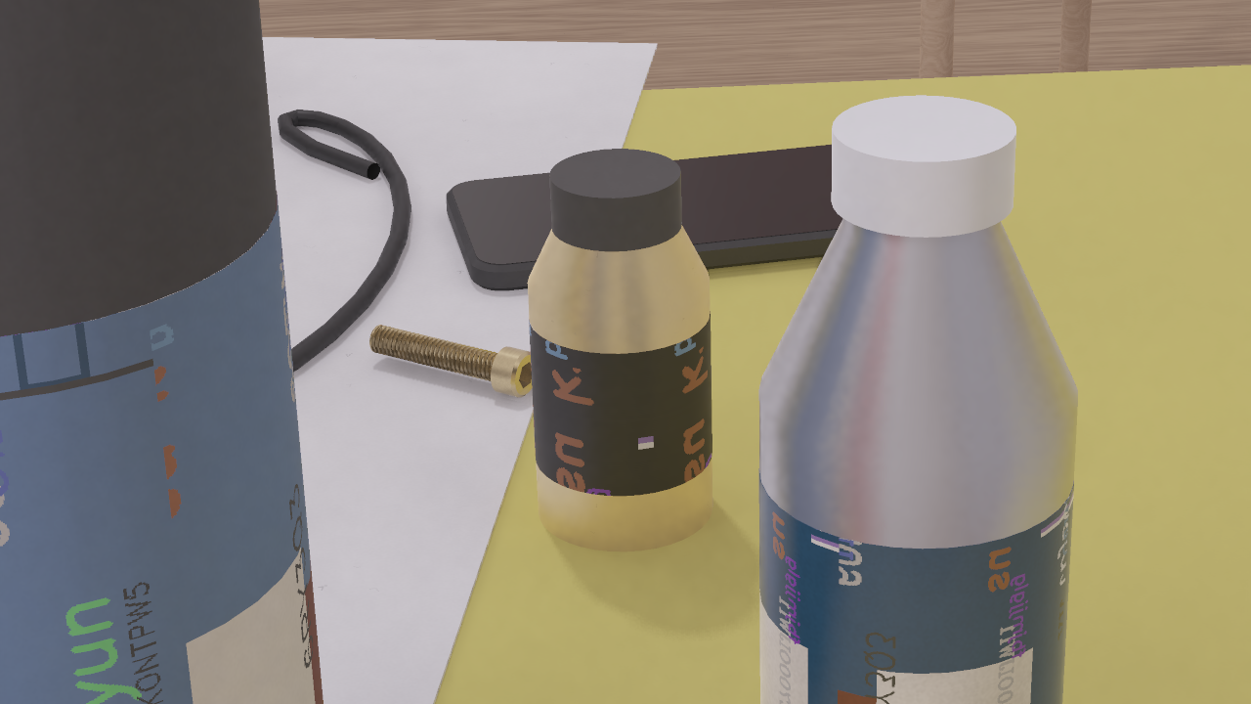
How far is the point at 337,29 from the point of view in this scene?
2.988 metres

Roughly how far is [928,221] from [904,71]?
7.932 ft

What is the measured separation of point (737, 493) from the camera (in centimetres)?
65.0

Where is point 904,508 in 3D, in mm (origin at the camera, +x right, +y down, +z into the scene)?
(46, 26, 435)

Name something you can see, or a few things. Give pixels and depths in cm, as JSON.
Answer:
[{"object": "bolt", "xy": [458, 358], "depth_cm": 70.1}]

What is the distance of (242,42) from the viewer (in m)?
0.394

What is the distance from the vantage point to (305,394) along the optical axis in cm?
70.2

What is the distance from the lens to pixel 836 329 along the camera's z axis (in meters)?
0.438

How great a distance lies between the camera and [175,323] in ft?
1.284

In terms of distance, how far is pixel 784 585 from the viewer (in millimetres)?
457

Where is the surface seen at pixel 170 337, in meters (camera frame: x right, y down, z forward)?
(-0.067, -0.002, 0.391)

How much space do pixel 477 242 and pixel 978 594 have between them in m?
0.349

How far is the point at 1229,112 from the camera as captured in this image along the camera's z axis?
871 mm

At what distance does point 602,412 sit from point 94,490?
0.753ft

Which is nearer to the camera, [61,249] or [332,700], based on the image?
[61,249]

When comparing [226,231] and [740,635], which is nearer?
[226,231]

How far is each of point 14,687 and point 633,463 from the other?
235 millimetres

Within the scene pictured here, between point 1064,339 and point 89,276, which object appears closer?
point 89,276
